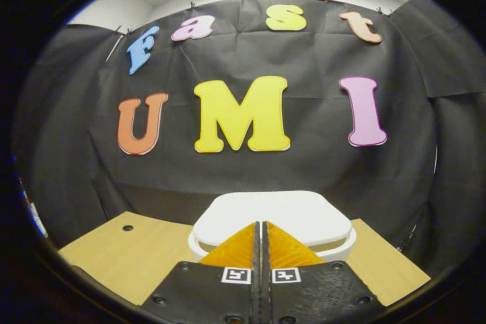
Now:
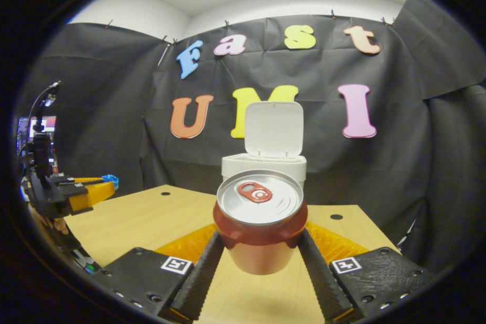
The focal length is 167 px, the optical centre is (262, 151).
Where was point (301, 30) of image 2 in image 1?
[288, 9]
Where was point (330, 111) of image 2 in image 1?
[330, 111]
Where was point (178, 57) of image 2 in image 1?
[129, 49]
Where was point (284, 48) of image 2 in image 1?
[264, 30]
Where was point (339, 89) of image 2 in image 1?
[341, 82]
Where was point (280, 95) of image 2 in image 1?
[262, 90]
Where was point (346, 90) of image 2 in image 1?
[349, 84]
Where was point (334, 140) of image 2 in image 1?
[337, 150]
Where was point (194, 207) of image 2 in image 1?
[167, 252]
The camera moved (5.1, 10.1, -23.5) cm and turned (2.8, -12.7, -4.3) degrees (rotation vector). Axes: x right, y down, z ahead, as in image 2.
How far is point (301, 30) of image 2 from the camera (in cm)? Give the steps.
In image 1: (288, 9)
Lens distortion: too large to triangulate
Depth by eye ≈ 76.2 cm
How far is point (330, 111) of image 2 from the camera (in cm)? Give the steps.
In image 1: (330, 111)
Lens distortion: too large to triangulate
Depth by eye ≈ 72.1 cm
